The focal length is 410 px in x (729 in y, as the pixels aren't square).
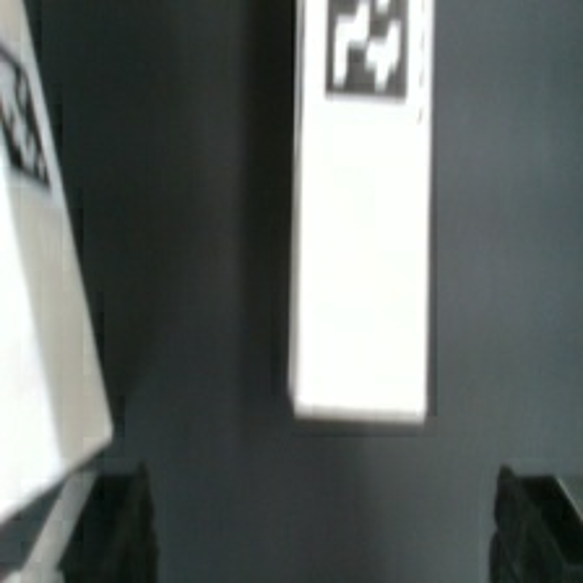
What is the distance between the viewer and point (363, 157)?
0.10m

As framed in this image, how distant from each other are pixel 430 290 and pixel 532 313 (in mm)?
33

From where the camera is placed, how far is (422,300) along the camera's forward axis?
9.6 cm

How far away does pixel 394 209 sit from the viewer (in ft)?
0.32

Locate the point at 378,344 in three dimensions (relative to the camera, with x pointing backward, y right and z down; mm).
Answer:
(-95, 19, 8)

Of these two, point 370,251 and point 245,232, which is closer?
point 370,251

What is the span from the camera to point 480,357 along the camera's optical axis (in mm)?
130

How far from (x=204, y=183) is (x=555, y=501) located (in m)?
0.10

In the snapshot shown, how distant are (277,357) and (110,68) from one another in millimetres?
68

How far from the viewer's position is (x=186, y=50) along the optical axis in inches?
4.82

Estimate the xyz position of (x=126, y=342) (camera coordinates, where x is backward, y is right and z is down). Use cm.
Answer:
(-12.0, -4.9, 0.9)

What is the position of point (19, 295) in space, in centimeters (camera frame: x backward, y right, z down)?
(-8.8, -5.9, 0.1)

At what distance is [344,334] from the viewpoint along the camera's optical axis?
9.4 centimetres

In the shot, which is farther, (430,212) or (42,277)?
(430,212)

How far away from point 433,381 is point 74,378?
0.10 m

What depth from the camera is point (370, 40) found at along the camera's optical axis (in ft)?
0.32

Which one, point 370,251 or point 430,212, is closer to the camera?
point 370,251

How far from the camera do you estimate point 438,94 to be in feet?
0.42

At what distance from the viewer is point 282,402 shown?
0.12 metres

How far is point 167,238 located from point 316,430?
55 mm
